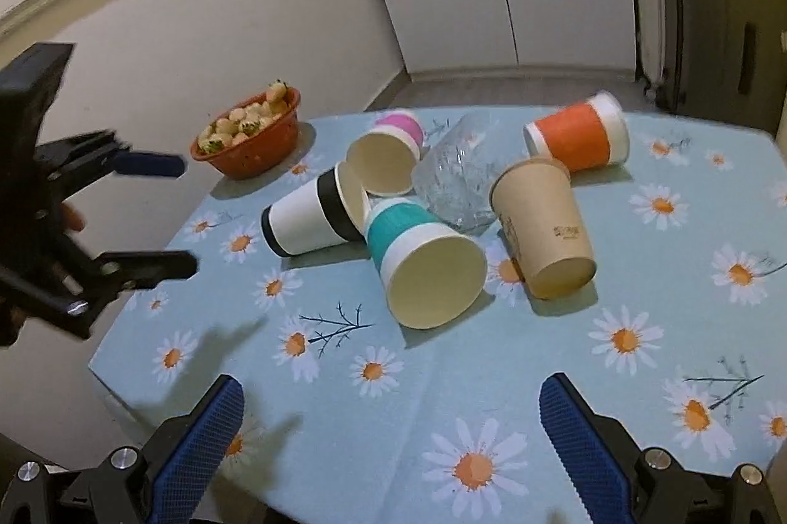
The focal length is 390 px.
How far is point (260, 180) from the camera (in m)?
0.51
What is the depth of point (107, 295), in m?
0.14
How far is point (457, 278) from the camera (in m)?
0.26
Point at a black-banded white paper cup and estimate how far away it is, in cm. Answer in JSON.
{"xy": [325, 211], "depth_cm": 32.1}
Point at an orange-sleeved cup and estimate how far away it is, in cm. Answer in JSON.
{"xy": [586, 135], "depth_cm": 29.4}
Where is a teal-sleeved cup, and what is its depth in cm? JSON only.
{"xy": [433, 270], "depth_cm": 24.7}
